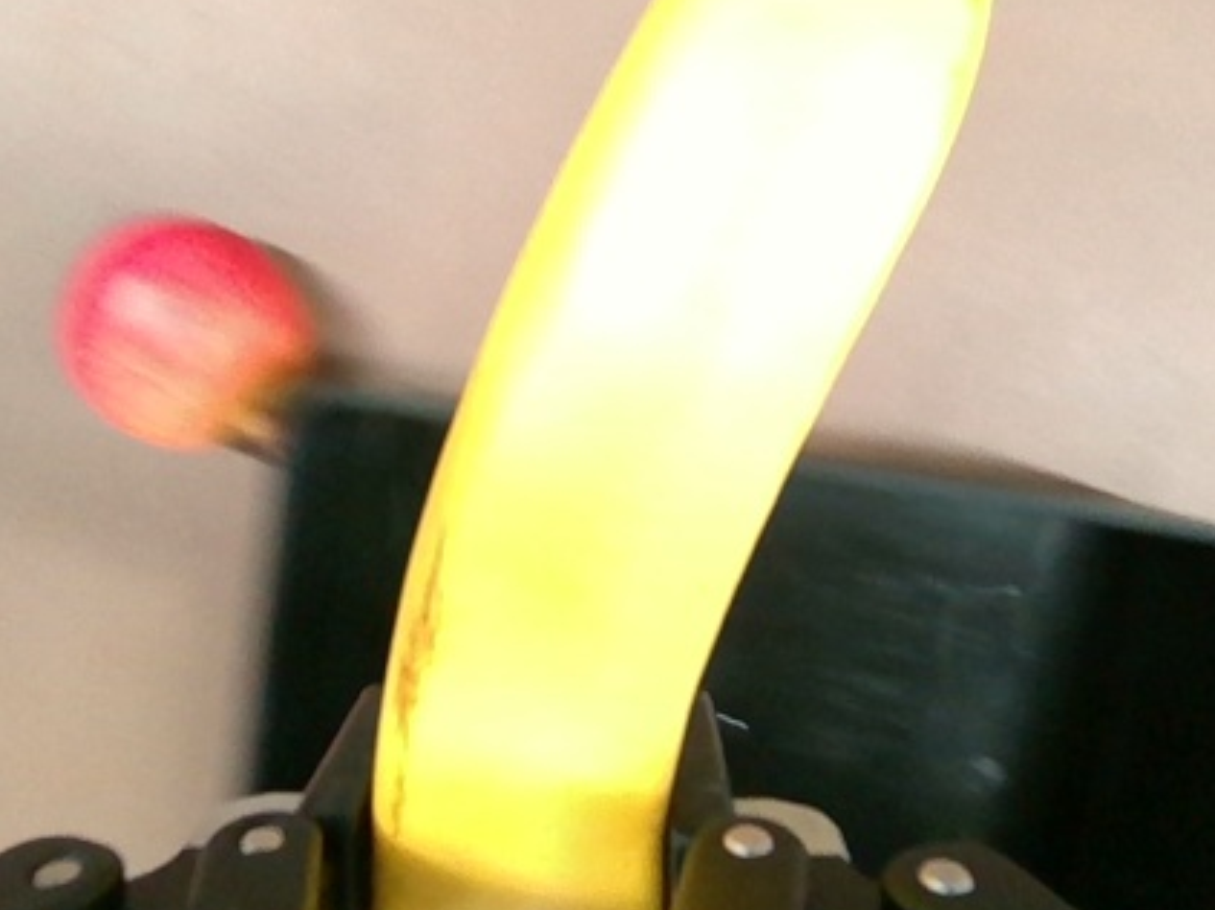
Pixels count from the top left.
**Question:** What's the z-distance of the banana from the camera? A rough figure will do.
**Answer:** Estimated at 11 centimetres.

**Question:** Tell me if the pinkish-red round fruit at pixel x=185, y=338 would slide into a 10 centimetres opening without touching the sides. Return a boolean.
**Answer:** True

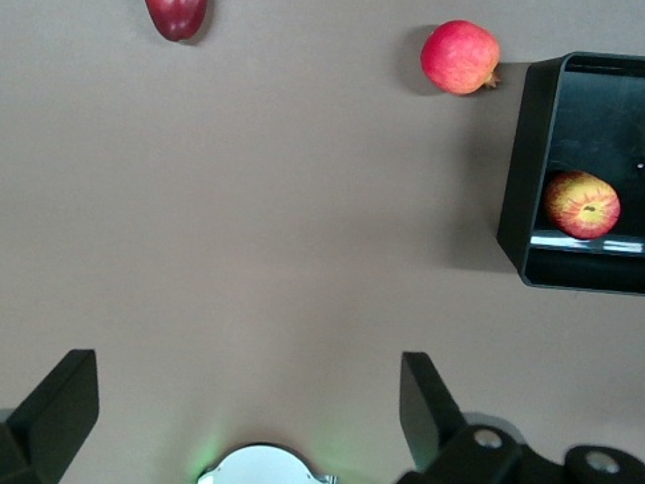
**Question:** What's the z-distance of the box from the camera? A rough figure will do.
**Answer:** Estimated at 60 centimetres.

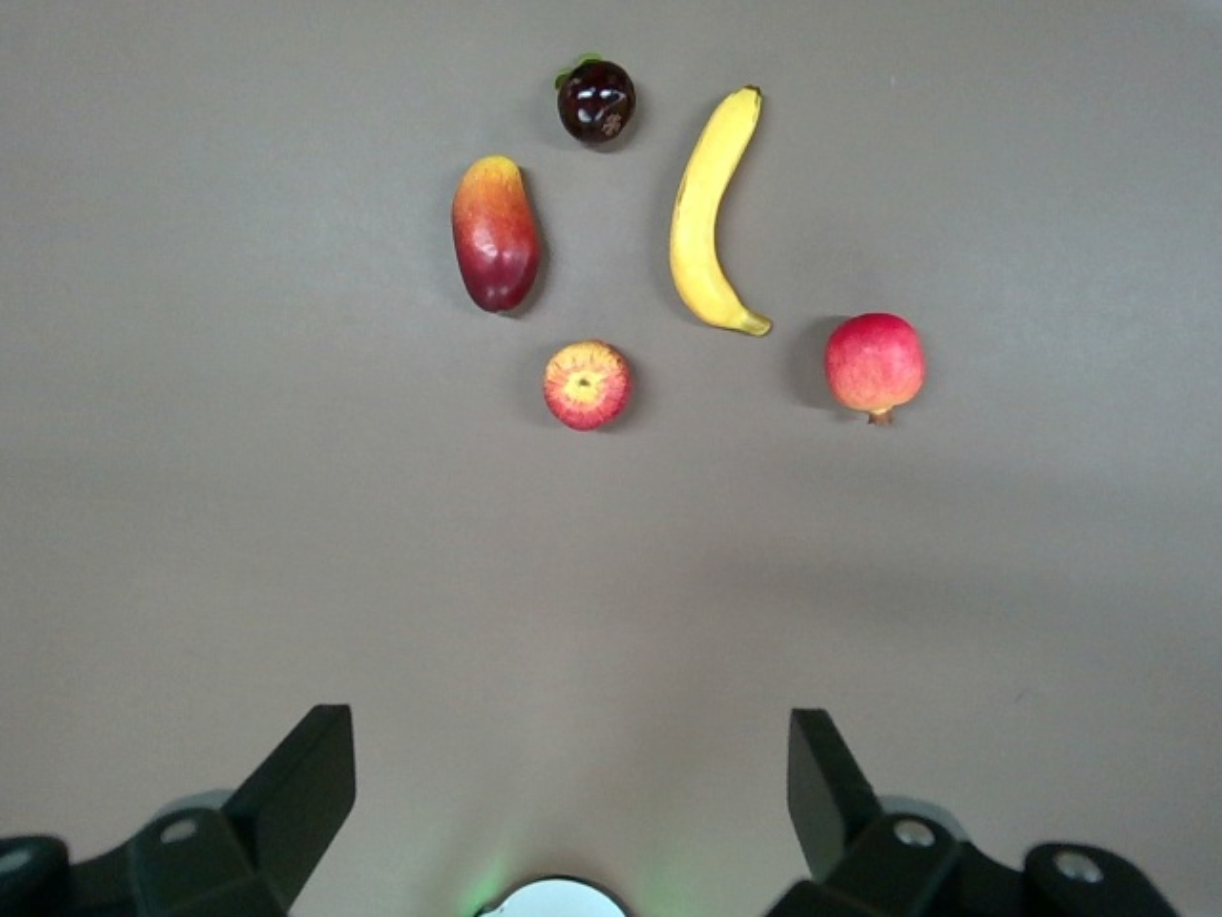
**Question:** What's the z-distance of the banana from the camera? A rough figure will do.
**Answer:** Estimated at 59 centimetres.

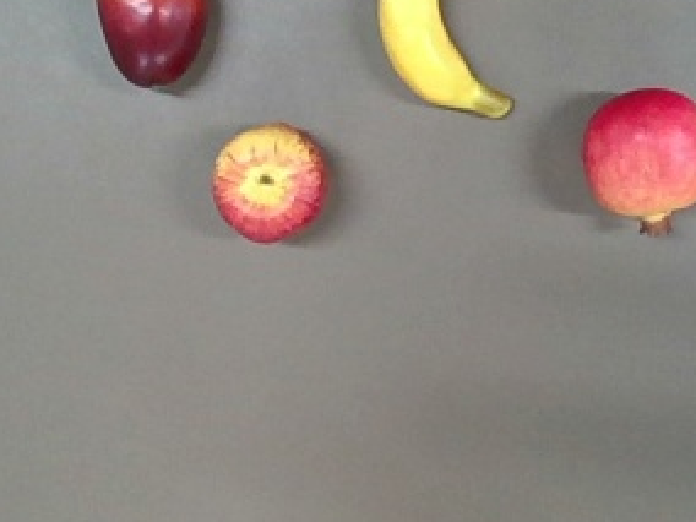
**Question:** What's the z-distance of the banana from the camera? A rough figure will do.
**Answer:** Estimated at 57 centimetres.

